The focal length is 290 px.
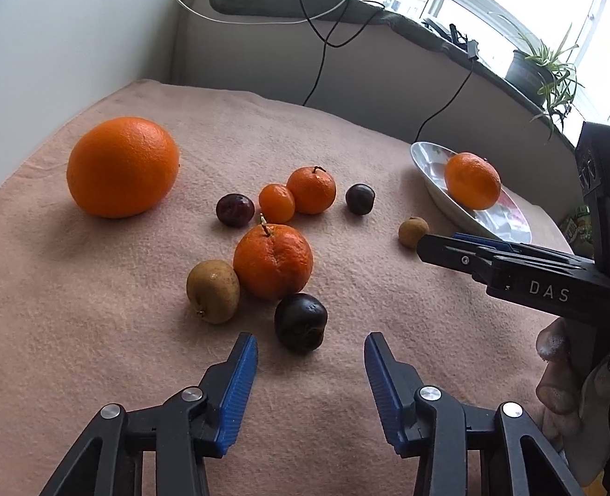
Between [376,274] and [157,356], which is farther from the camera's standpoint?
[376,274]

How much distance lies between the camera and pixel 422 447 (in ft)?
0.19

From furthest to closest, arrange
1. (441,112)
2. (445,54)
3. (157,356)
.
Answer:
(441,112) > (445,54) > (157,356)

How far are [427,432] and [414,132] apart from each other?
57.3 cm

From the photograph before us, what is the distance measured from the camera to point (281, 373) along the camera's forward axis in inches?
4.87

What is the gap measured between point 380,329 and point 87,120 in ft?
1.12

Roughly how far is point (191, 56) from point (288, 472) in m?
0.59

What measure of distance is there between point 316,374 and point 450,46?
1.905 ft

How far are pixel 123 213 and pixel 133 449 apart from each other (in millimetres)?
139

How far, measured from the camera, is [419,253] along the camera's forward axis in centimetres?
17.6

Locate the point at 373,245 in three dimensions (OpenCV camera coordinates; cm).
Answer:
(5.1, -0.2, 20.8)

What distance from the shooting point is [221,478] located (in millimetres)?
83

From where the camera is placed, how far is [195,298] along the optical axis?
0.12 m

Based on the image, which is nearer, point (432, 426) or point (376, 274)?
point (432, 426)

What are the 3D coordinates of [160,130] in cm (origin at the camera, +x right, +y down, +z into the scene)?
(-9.3, -7.7, 15.6)

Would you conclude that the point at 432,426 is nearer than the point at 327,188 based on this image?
Yes

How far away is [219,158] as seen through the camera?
229 mm

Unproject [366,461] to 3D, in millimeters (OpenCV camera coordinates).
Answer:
(28, 97, 102)

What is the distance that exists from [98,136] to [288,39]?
0.41 m

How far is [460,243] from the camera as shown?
0.504 feet

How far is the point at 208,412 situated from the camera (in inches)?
2.69

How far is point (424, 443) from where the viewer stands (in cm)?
5.8

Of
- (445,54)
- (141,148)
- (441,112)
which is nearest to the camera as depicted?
(141,148)
